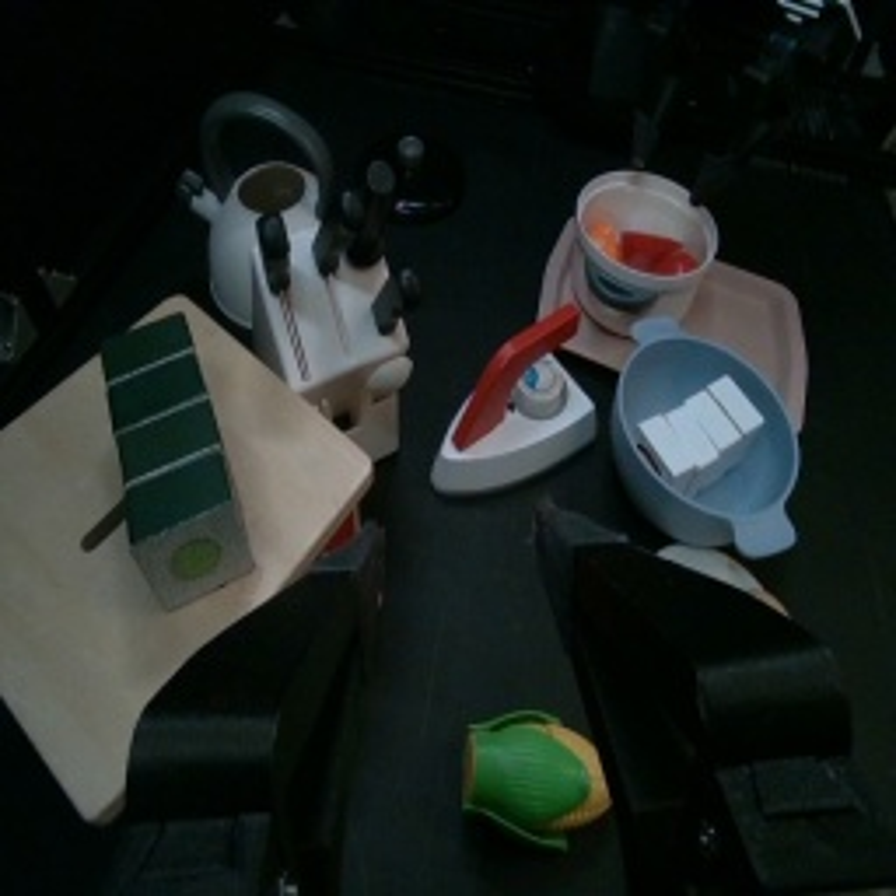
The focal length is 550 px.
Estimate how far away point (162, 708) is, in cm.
6.3
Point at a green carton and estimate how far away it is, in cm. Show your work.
Location: (169, 449)
Edges: (125, 474), (223, 448)
Size in the image = sqrt((223 - 125)^2 + (474 - 448)^2) = 101 px
True size ≈ 4.5 cm
Depth = focal length * true size / size in the image = 550 * 4.5 / 101 = 24.5 cm
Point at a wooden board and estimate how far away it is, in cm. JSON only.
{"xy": [124, 596], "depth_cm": 26.5}
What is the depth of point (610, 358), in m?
0.480
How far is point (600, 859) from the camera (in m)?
0.304
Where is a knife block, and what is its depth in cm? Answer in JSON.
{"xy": [334, 299], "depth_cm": 35.2}
